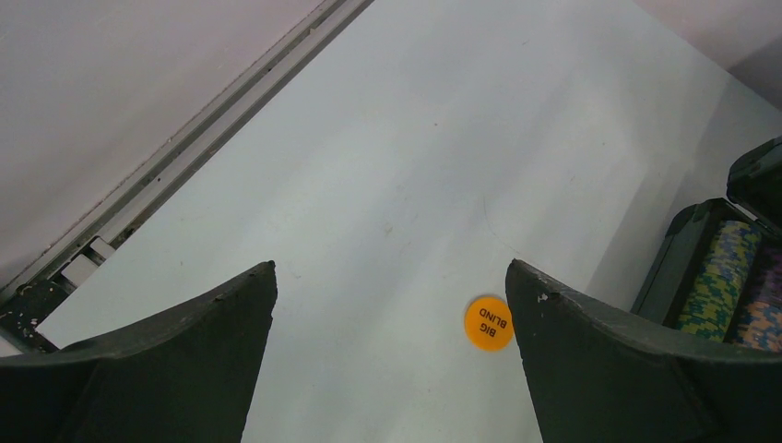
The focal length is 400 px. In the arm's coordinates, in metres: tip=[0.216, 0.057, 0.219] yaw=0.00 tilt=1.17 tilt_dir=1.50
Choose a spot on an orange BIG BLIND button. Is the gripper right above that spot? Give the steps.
Orange BIG BLIND button: pixel (487, 316)
Going straight down, the gripper lands at: (350, 312)
Offset right in the picture ≈ 0.127 m
Offset up in the picture ≈ -0.003 m
Picture right, in the arm's axes = (cos(yaw), sin(yaw)) = (cos(0.00), sin(0.00)) = (1.000, 0.000)
Picture up, in the arm's axes = (-sin(yaw), cos(yaw)) = (0.000, 1.000)
Move = offset right × picture right + offset up × picture up = 0.127 × (1.000, 0.000) + (-0.003) × (0.000, 1.000) = (0.127, -0.003) m
Goal = tip + move = (0.216, 0.057) + (0.127, -0.003) = (0.343, 0.054) m
Length of the move = √(0.127² + (-0.003)²) = 0.127 m
Lined up (within 0.02 m)? 0.127 ≥ 0.02, so no
